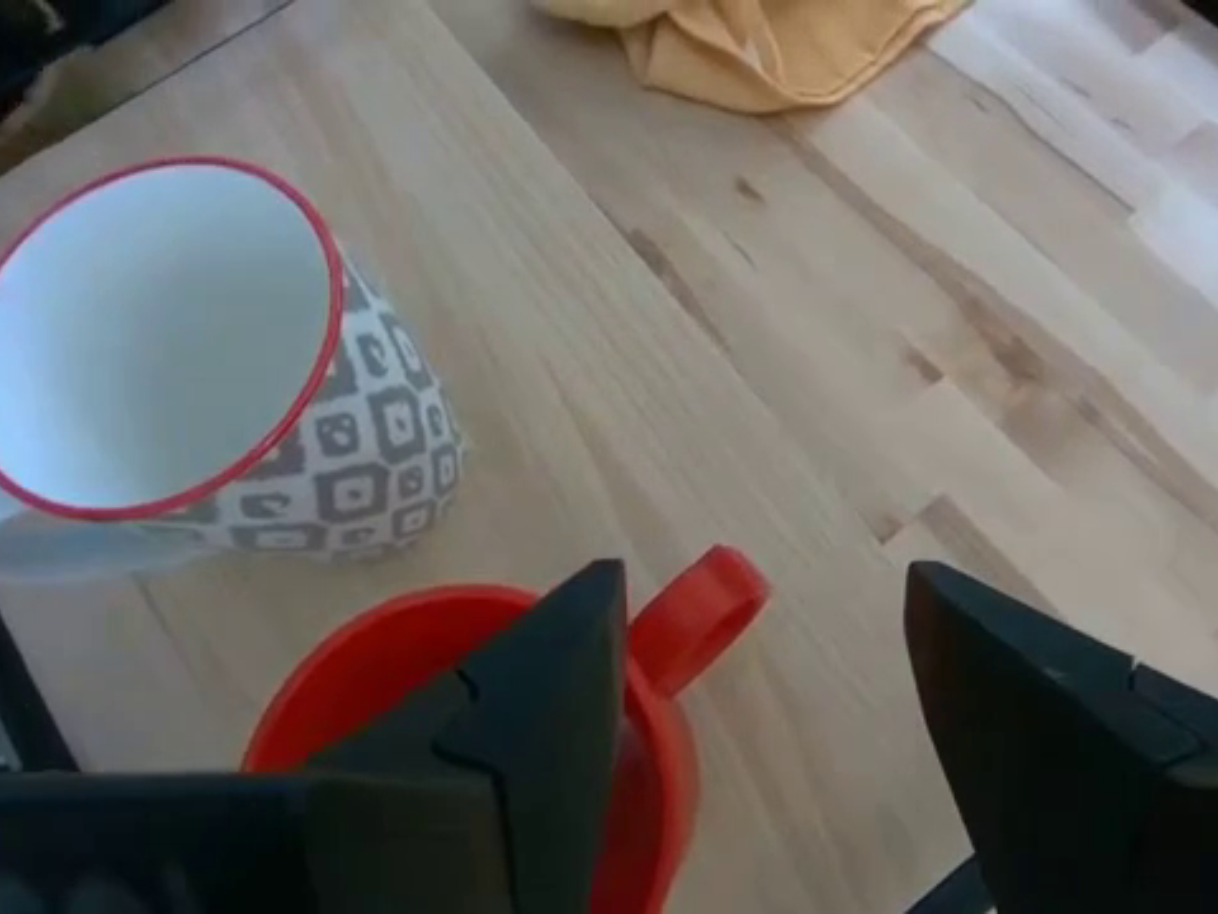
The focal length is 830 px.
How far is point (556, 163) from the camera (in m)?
0.307
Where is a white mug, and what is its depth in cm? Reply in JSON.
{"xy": [196, 384], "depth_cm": 18.3}
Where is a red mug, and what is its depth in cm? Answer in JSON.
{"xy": [412, 638], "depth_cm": 17.5}
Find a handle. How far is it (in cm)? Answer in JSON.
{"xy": [704, 608], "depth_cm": 17.6}
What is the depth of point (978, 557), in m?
0.397
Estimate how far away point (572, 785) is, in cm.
7.6
